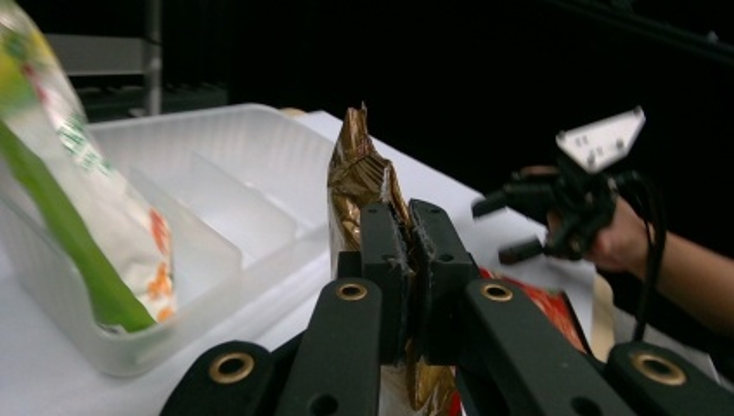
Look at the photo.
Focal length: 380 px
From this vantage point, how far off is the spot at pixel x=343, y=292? 0.072 metres
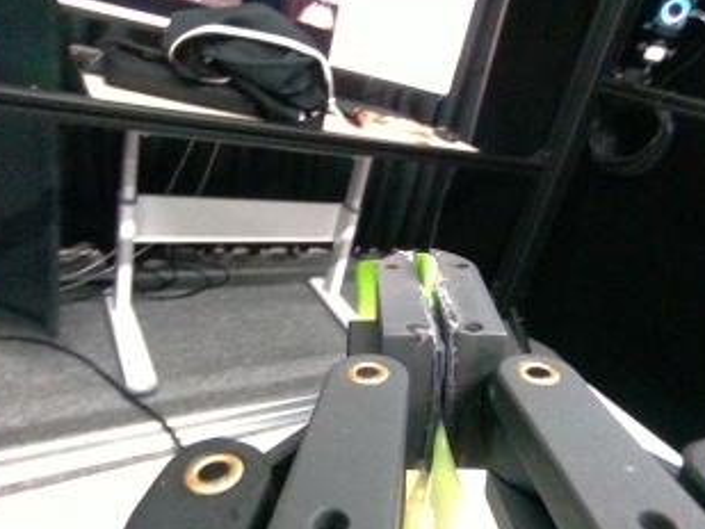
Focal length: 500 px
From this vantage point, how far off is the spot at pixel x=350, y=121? 1.256 metres
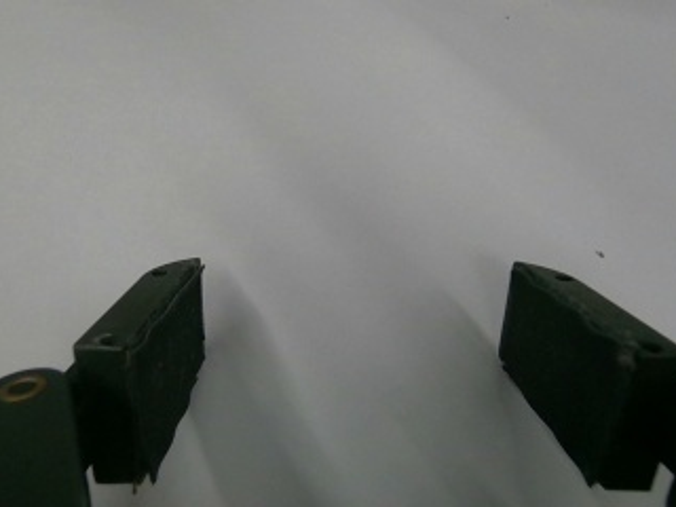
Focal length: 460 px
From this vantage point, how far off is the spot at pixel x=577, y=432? 0.072 metres
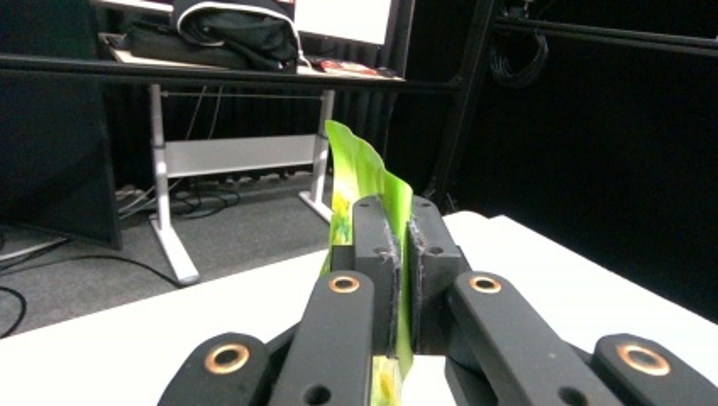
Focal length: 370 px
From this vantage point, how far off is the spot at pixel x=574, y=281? 0.462 metres
